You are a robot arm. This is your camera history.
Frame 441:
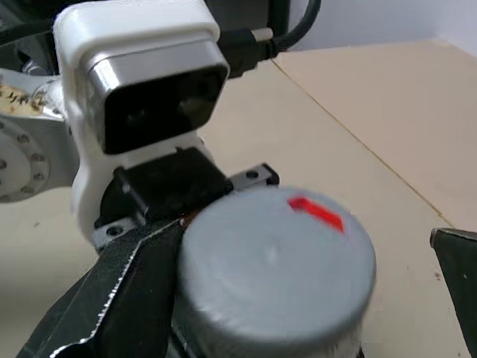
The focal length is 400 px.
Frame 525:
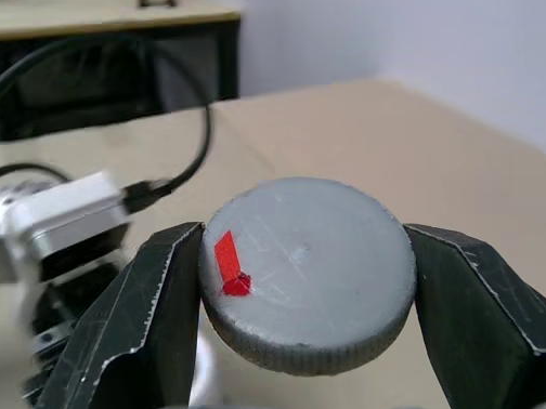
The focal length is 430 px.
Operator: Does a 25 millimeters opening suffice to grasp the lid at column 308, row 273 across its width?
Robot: no
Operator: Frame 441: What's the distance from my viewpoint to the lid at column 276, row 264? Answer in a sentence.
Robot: From the lens, the lid at column 276, row 264 is about 91 millimeters away.
